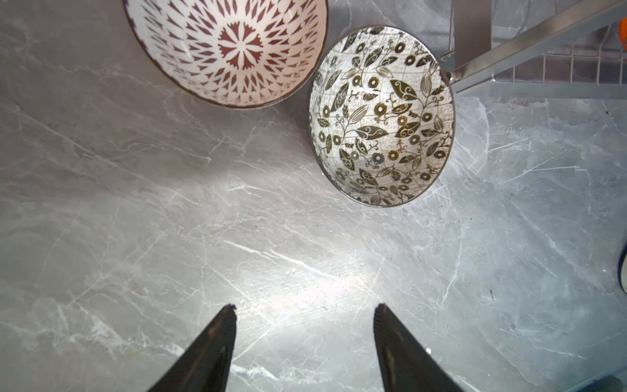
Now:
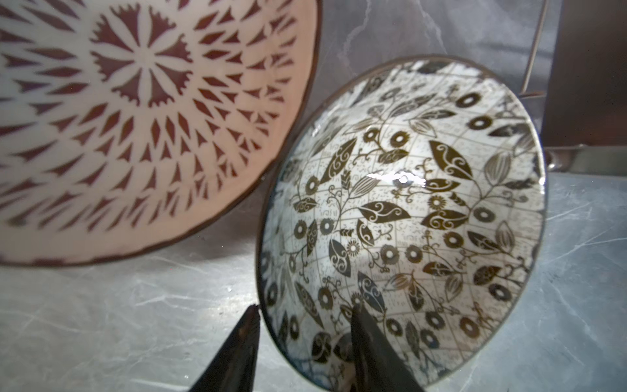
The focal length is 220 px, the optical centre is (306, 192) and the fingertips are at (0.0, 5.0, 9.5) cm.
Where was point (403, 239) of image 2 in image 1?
[385, 148]
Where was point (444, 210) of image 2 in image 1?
[407, 124]
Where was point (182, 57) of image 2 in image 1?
[258, 45]
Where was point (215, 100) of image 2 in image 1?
[275, 64]
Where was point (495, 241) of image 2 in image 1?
[434, 129]
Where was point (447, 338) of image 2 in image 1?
[413, 184]
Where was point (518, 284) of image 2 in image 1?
[447, 146]
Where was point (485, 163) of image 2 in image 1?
[420, 84]
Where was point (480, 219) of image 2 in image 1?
[425, 120]
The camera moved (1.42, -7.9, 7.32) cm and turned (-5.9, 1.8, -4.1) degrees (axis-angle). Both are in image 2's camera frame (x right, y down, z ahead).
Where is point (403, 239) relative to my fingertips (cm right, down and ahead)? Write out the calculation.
Match in image 1: (385, 148)
Lens distortion: small
With the camera's turn undone = (385, 148) rotated by (5.9, -1.8, 4.1) degrees = (383, 130)
Shift in y = 130 − 239 = -109 px
Pixels from centre = 130 − 192 = -62 px
Depth = (focal length × move down − pixels from centre × move ahead) ÷ shift = (220 × (-7.9) − (-62) × 7.32) ÷ (-109) = (-1738 − (-453.84)) ÷ (-109) = -1284.16 ÷ (-109) = 11.8 cm
Right of the camera ≈ 5.2 cm
Down from the camera ≈ 2.3 cm
From the fingertips = (right, down, depth) − fingertips = (5.2, 2.3, 11.8) − (0.0, 5.0, 9.5) = (5.2, -2.7, 2.3) cm
Would closing now pinch that exact spot? no
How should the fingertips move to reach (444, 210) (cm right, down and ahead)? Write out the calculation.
Match in image 1: (407, 124)
Lens distortion: small
With the camera's turn undone = (407, 124) rotated by (5.9, -1.8, 4.1) degrees = (408, 107)
Shift in y = 107 − 210 = -103 px
Pixels from centre = 107 − 192 = -85 px
Depth = (focal length × move down − pixels from centre × move ahead) ÷ shift = (220 × (-7.9) − (-85) × 7.32) ÷ (-103) = (-1738 − (-622.2)) ÷ (-103) = -1115.8 ÷ (-103) = 10.8 cm
Right of the camera = (x − centre x) × depth ÷ focal length = (444 − 306) × 10.8 ÷ 220 = 6.8 cm
Down from the camera = (y − centre y) × depth ÷ focal length = (210 − 192) × 10.8 ÷ 220 = 0.9 cm
From the fingertips = (right, down, depth) − fingertips = (6.8, 0.9, 10.8) − (0.0, 5.0, 9.5) = (6.8, -4.1, 1.3) cm
Would closing now pinch that exact spot? no
